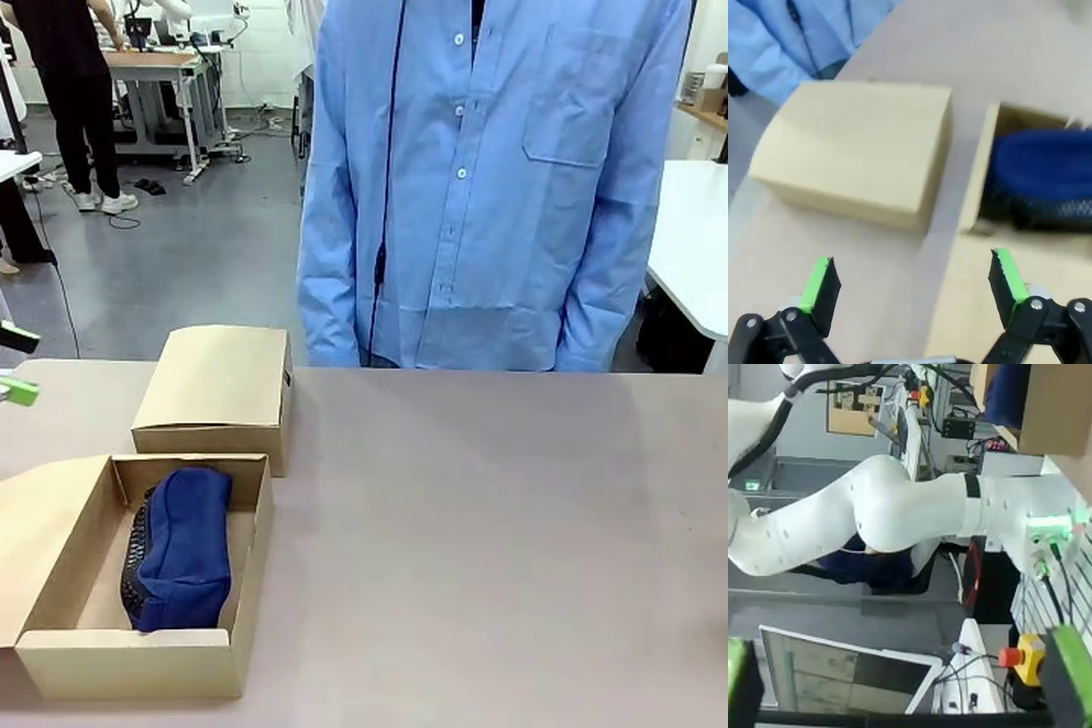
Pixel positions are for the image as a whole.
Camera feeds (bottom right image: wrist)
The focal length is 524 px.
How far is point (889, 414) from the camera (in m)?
3.230
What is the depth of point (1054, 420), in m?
0.569
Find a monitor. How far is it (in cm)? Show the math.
Location: (850, 677)
Opposite edges: (769, 667), (911, 699)
Size in the image = √((911 − 769)² + (699 − 667)²) = 146 px
True size ≈ 31.1 cm
Distance from the camera = focal length × true size / size in the image = 524 × 31.1 / 146 = 111.6 cm
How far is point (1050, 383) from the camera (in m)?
0.551
